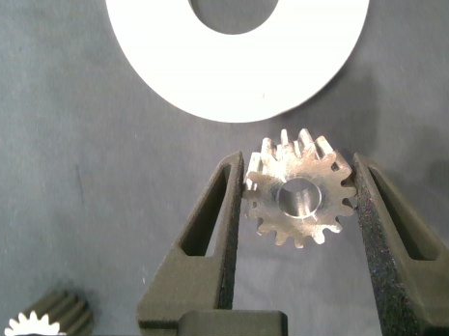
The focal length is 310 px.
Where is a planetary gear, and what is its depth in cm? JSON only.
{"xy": [298, 196], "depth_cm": 12.6}
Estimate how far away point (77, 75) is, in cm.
18.0
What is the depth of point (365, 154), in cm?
17.9
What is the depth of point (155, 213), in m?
0.194
